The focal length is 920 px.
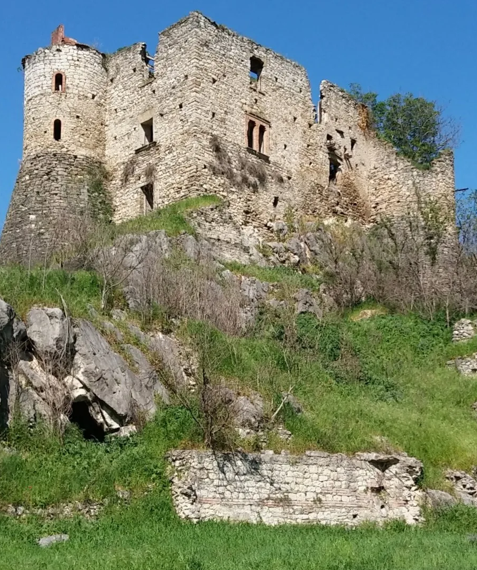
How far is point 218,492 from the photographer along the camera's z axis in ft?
53.3

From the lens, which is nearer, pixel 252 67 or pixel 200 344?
pixel 200 344

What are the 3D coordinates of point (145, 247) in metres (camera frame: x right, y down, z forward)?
(-2.35, -0.95, 23.16)

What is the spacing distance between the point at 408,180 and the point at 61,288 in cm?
1665

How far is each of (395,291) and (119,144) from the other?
32.7ft

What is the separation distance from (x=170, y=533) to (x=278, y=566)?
96.1 inches

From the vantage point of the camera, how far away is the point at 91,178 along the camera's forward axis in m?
28.9

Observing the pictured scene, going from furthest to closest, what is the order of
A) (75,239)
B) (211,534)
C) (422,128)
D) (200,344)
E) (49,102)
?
(422,128), (49,102), (75,239), (200,344), (211,534)

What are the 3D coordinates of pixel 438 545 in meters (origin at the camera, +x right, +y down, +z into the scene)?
(3.11, 4.05, 14.37)

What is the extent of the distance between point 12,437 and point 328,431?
6.13 metres

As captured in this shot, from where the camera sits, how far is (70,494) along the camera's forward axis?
15227 millimetres

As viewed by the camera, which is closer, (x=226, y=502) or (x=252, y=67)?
(x=226, y=502)

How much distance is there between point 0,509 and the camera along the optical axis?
14561mm

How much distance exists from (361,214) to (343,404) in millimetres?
13827

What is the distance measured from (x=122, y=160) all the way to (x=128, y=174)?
0.69 m

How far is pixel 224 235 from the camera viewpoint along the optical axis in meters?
26.1

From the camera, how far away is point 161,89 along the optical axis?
28.6m

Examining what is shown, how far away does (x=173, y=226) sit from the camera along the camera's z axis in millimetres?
24861

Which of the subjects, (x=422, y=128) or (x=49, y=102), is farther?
(x=422, y=128)

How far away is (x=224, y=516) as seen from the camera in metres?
16.1

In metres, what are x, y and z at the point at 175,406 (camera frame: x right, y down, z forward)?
(-1.21, 2.32, 17.67)

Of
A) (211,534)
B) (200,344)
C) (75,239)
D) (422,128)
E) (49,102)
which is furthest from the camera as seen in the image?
(422,128)

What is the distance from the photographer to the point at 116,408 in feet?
55.7
